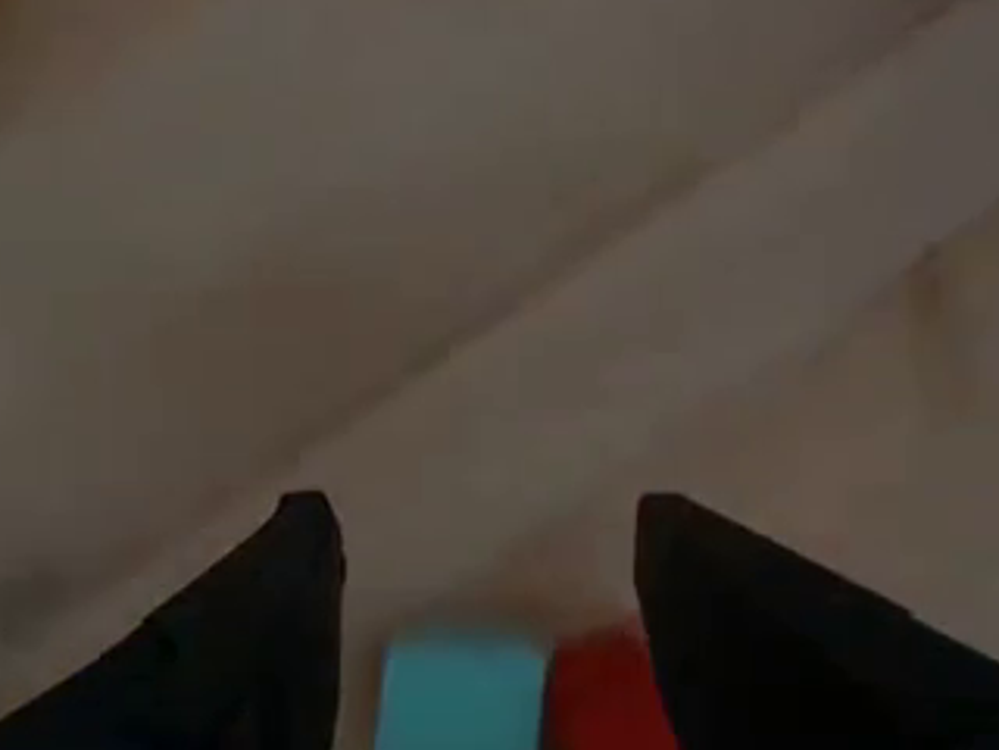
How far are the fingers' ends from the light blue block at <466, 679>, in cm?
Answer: 12.2 centimetres.
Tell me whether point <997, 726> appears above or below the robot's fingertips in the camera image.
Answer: Below.
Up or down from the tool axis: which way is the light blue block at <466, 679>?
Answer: Down.
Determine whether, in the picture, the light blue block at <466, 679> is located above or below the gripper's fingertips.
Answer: Below.
